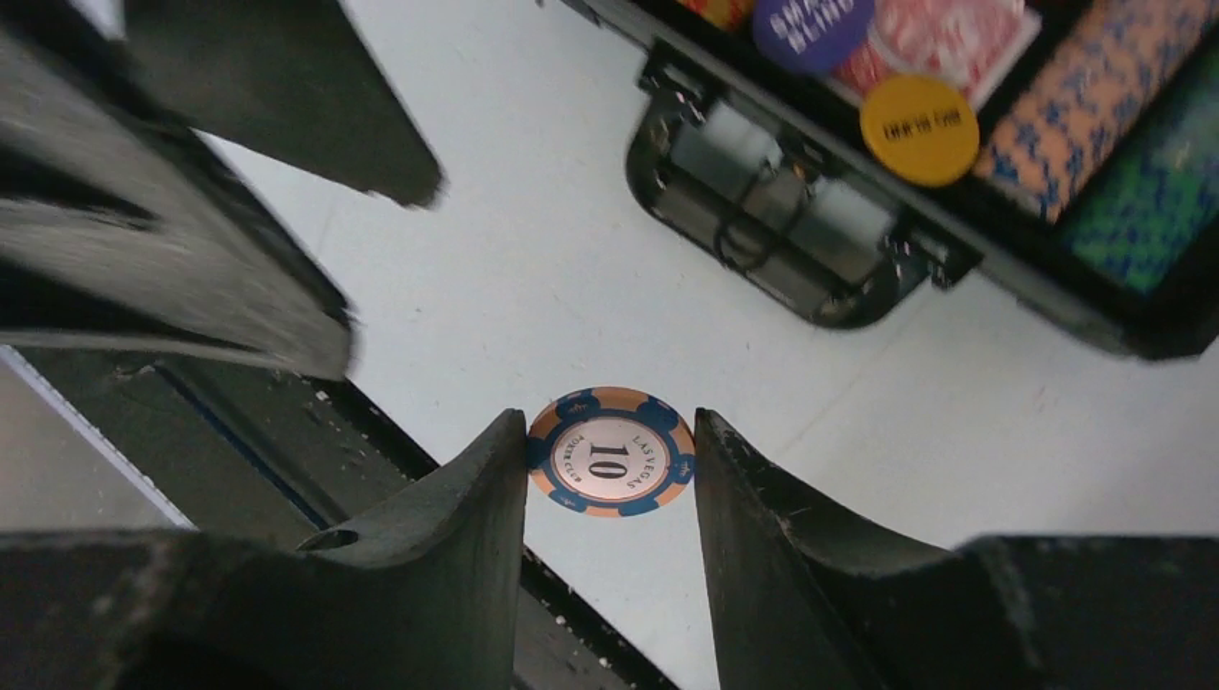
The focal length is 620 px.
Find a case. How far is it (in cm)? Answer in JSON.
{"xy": [1077, 216], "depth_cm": 24.2}
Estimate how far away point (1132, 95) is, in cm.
22.4
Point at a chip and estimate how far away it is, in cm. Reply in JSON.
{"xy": [611, 439], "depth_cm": 13.9}
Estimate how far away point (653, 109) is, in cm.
26.2
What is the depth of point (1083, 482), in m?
0.285
